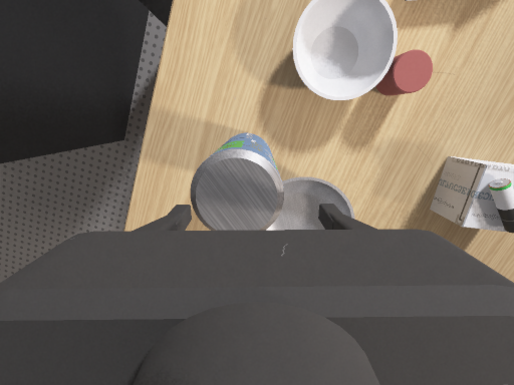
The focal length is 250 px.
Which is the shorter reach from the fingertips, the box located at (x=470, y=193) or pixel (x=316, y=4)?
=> The answer is pixel (x=316, y=4).
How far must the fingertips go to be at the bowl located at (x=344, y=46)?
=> Close to 18.8 centimeters.
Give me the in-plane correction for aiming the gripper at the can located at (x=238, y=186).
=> It needs 0.9 centimeters left and 1.6 centimeters up.
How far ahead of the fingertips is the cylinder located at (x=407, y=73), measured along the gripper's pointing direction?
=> That'd be 9.2 centimeters.
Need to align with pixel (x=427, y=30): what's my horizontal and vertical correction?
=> Translate 15.8 centimeters right and 12.8 centimeters up.
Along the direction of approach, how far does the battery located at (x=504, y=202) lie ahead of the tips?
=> About 6.7 centimeters along the axis.
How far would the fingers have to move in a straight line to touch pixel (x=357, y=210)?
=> Looks like 17.9 centimeters.
